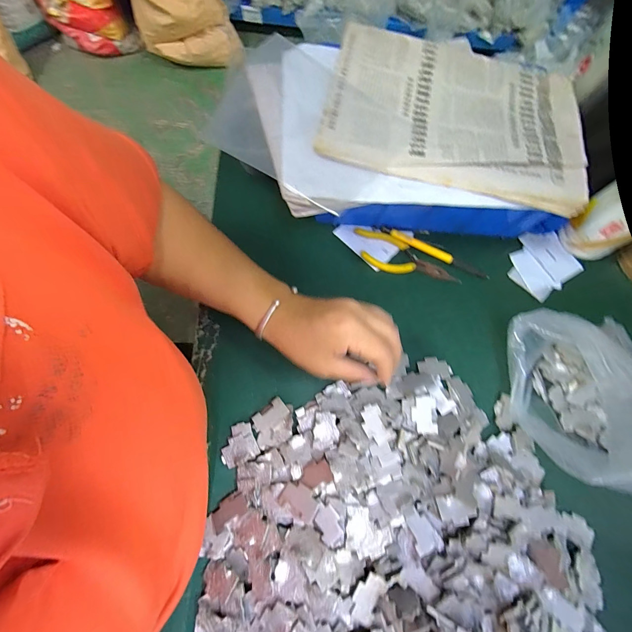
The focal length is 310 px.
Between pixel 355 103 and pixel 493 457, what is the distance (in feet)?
1.31

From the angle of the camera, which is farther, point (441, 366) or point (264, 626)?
point (441, 366)

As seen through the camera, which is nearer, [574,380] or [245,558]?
[245,558]

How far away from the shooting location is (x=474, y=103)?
34.6cm

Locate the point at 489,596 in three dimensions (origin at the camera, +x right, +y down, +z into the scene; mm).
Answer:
(153, 247, 273)

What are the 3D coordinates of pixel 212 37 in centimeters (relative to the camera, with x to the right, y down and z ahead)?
(-44.1, -118.5, 132.2)

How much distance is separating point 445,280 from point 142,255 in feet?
1.07

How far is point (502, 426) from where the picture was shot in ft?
1.10

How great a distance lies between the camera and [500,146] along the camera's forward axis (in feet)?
1.06

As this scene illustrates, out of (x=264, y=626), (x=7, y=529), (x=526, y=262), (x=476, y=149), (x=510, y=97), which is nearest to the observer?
(x=7, y=529)

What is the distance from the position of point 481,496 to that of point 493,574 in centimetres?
6.2

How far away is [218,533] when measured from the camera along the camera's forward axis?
0.28 m

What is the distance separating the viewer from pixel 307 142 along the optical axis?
311 mm

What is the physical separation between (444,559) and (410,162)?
378mm

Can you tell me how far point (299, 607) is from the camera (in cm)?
25.6

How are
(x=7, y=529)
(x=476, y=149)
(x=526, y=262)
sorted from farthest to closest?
(x=526, y=262) > (x=476, y=149) > (x=7, y=529)

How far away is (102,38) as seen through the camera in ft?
4.75

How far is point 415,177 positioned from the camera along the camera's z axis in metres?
0.31

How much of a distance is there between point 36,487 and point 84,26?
6.997 feet

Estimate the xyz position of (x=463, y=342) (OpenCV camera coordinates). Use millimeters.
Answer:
(173, 32, 364)

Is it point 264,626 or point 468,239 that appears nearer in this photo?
point 264,626

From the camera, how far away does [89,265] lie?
14.8cm

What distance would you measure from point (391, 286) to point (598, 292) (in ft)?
0.87
